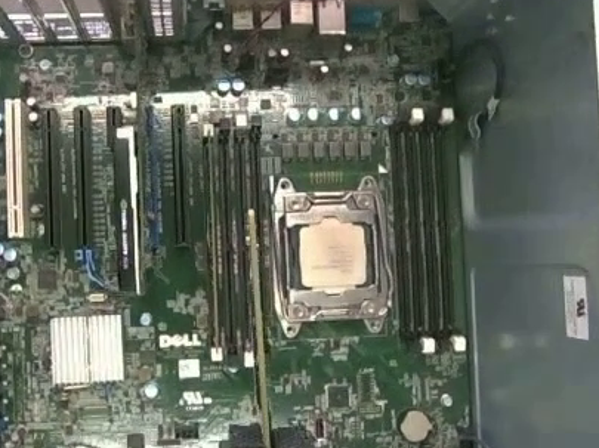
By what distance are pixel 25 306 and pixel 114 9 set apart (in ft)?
0.618

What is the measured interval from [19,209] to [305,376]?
0.209m

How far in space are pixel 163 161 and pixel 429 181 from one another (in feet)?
0.579

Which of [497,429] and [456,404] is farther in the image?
[456,404]

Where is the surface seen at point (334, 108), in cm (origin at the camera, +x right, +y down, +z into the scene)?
(2.2, -7.5, 38.7)

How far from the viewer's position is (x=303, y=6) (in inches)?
14.34

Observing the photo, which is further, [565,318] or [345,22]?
[345,22]

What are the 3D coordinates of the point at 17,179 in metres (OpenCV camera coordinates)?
(-0.172, -0.027, 0.340)

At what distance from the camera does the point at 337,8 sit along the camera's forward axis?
1.203 ft

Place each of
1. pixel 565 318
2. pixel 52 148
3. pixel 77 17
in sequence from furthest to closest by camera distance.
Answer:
pixel 52 148 → pixel 77 17 → pixel 565 318

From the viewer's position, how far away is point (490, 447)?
386 mm

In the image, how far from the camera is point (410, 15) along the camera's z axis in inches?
14.94

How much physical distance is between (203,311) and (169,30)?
178 millimetres

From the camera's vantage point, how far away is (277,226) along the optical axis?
15.04 inches

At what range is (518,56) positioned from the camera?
0.341 m

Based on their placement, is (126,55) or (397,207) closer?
(126,55)

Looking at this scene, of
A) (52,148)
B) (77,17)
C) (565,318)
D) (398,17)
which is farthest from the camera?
(398,17)

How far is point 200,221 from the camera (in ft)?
1.227

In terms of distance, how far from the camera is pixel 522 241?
0.341m

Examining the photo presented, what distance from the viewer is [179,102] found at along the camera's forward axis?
375 mm

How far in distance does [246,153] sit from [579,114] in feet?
0.620

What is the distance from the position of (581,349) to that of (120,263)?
0.230m

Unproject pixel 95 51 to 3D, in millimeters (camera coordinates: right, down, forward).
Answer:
(-132, -112, 366)
